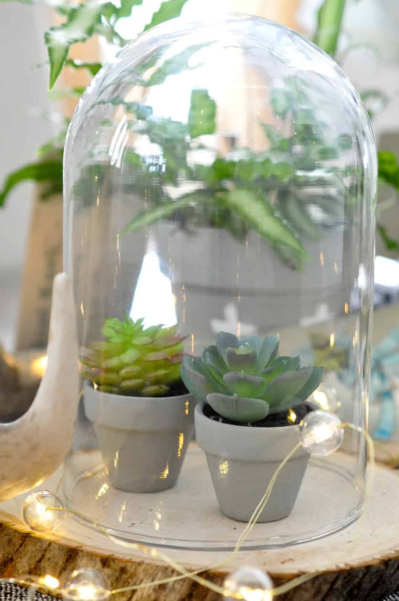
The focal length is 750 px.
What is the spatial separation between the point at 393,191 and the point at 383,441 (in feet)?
2.25

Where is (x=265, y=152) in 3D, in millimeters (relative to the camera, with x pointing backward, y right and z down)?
(-665, 58, -130)

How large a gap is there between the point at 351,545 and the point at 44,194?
0.74 meters

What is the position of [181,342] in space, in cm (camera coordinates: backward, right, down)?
(-53, -1, 3)

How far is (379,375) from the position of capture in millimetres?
755

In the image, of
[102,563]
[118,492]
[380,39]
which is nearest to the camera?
[102,563]

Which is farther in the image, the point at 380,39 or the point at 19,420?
the point at 380,39

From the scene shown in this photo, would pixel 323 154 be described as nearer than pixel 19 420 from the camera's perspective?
No

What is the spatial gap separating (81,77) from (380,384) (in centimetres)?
88

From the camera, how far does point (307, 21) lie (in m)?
1.06

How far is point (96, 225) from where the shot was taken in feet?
1.87

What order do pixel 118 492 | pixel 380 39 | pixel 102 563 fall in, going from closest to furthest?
pixel 102 563 < pixel 118 492 < pixel 380 39

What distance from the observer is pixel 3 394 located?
0.76 meters

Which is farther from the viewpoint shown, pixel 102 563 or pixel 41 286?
pixel 41 286

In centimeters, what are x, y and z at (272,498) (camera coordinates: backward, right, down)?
(-48, 5, 13)

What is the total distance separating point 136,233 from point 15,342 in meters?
0.59

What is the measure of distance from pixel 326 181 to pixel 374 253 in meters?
0.08

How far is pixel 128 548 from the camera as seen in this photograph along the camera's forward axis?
444mm

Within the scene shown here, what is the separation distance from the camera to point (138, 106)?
1.76ft

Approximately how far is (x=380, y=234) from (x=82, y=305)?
387mm

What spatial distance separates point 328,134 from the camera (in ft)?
1.83

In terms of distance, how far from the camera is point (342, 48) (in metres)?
1.14

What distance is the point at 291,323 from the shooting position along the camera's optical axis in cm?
79
